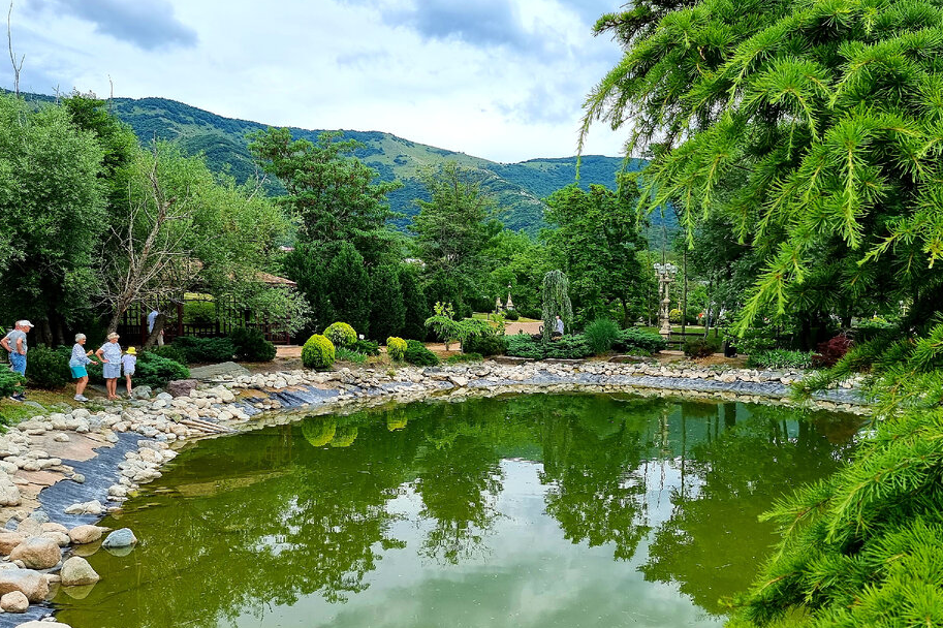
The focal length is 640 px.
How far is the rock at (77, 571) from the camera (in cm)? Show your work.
Edge pixels: (59, 576), (99, 576)
Actual size ≈ 37.9 cm
Apparent size = 99 − 59 = 40 px
Distance = focal length × actual size ÷ apparent size = 640 × 37.9 ÷ 40 = 606.4 cm
